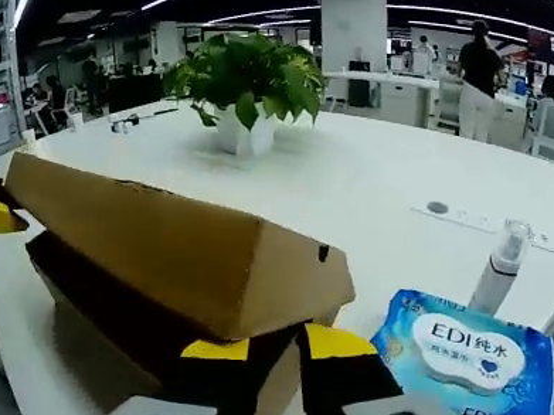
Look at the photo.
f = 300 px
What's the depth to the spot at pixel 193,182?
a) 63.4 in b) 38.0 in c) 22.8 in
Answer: c
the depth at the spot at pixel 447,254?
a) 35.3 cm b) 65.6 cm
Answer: a
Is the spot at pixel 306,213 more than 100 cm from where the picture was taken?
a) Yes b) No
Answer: b
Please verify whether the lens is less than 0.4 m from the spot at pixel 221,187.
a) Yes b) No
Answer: b
